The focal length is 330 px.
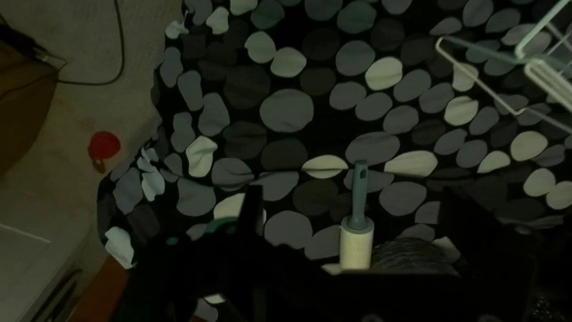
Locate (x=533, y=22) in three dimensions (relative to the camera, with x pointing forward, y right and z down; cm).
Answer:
(44.7, 33.5, -19.1)

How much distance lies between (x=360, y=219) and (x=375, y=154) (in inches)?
5.09

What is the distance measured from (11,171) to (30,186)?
0.106 meters

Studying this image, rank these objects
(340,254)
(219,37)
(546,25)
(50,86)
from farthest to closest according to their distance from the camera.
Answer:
(50,86), (340,254), (219,37), (546,25)

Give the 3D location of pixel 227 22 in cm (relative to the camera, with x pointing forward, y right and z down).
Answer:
(53.7, -9.9, -22.9)

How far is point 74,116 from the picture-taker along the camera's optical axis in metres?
1.465

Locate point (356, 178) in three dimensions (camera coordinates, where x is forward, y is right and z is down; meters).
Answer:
(0.571, 0.121, 0.029)

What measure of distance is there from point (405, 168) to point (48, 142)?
5.408 ft

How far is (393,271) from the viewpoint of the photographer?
0.610 m

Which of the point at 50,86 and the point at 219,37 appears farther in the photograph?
the point at 50,86

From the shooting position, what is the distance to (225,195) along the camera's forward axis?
60.8 cm

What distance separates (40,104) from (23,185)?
0.616 metres

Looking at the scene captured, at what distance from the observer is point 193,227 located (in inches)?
25.97

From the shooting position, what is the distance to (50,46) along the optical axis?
50.96 inches

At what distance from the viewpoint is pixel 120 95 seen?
4.613 feet

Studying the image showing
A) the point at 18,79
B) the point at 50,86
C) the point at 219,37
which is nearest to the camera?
the point at 219,37

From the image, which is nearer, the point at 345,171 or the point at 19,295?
the point at 345,171

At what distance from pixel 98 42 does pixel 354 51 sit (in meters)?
1.207

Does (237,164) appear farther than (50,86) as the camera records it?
No

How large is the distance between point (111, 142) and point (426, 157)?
1.429 m

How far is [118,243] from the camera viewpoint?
0.780m

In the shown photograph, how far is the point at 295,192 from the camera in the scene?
0.596 meters

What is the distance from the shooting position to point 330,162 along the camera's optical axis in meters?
0.572
